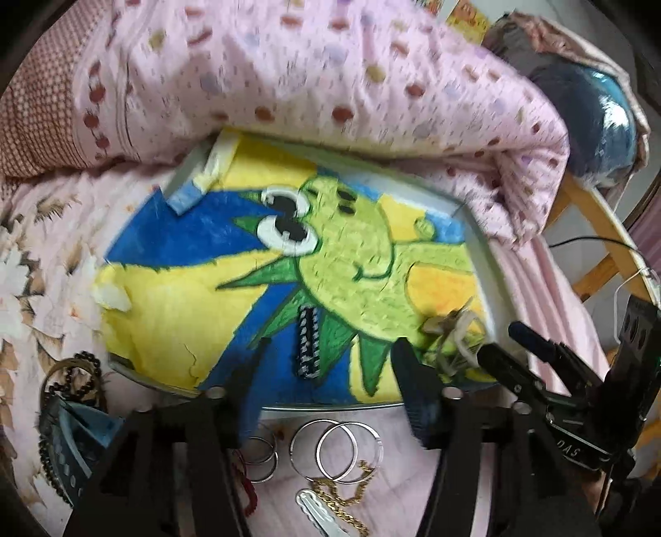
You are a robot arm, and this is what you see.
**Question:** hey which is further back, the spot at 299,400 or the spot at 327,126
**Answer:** The spot at 327,126 lies farther out.

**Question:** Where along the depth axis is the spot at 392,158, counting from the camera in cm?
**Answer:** Roughly 30.0 cm from the viewpoint.

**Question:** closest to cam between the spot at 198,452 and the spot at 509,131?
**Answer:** The spot at 198,452 is closer.

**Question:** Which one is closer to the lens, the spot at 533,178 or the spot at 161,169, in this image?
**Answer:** The spot at 161,169, I think.

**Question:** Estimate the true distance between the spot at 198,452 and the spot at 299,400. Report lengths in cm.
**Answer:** 10.6 cm or so.

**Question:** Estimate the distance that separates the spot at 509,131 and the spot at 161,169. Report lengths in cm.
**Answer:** About 40.1 cm apart.

